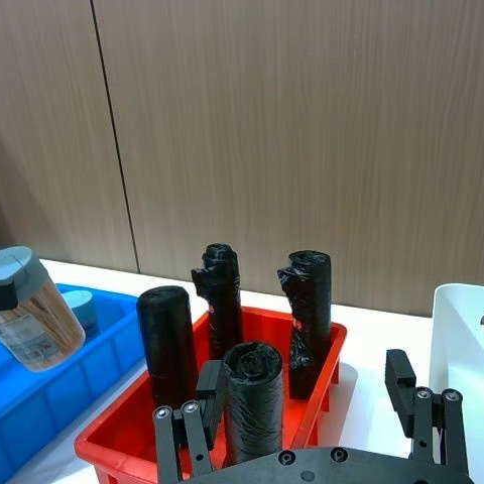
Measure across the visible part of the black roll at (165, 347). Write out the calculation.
Real span: about 4.2 cm
Opposite edges: (144, 350), (193, 344)
Apparent span = sqrt((193 - 144)^2 + (350 - 344)^2) = 49 px
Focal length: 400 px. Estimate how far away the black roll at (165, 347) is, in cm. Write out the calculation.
Depth = focal length * real span / apparent span = 400 * 4.2 / 49 = 34.3 cm
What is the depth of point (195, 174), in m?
0.646
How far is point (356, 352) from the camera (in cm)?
53.3
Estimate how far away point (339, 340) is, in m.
0.438
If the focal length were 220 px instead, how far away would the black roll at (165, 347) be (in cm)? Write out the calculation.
Depth = focal length * real span / apparent span = 220 * 4.2 / 49 = 18.9 cm
